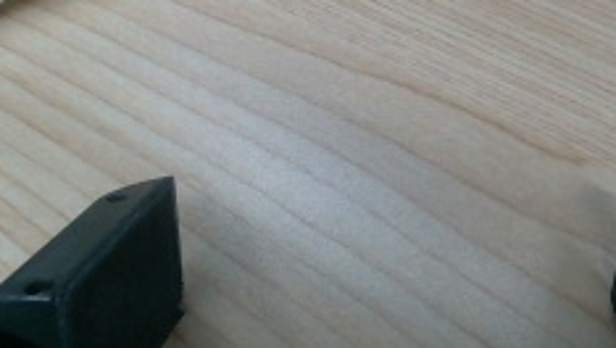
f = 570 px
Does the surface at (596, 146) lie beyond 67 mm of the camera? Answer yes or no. yes
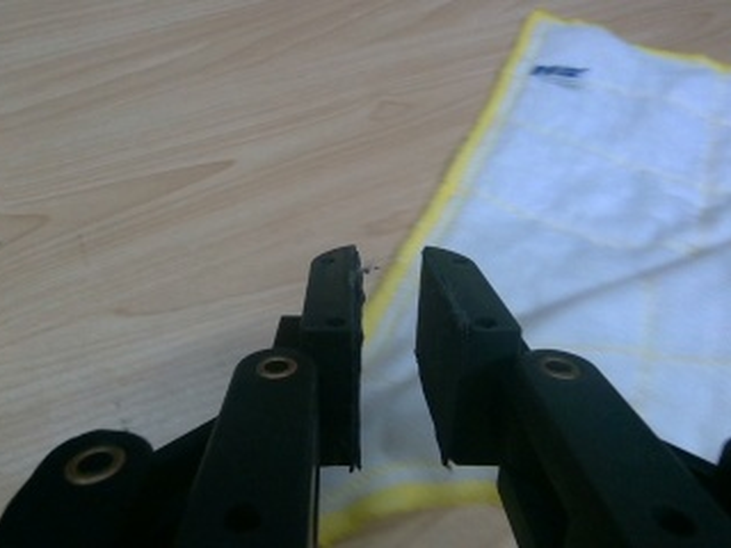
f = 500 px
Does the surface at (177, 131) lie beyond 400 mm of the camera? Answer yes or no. no
